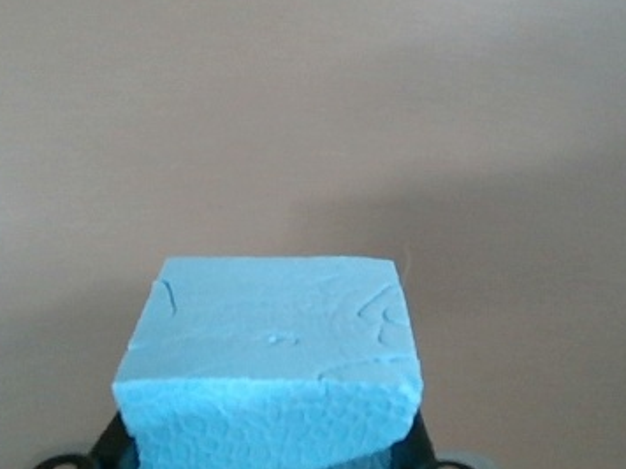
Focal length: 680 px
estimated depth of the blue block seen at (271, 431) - 13.3 centimetres
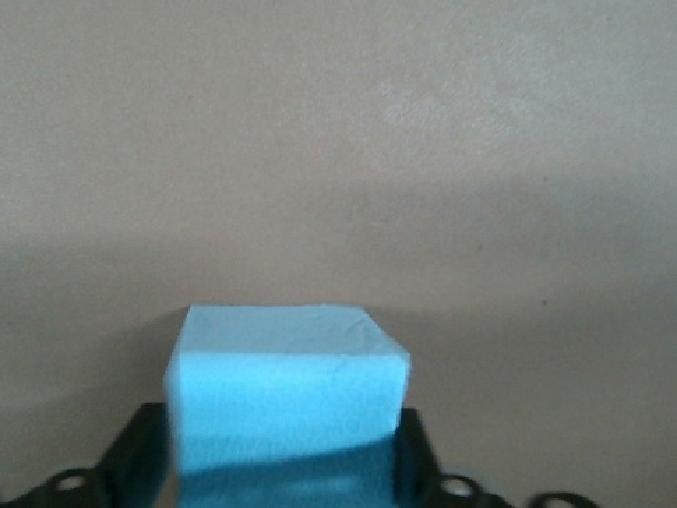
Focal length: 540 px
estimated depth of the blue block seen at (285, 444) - 14.0 centimetres
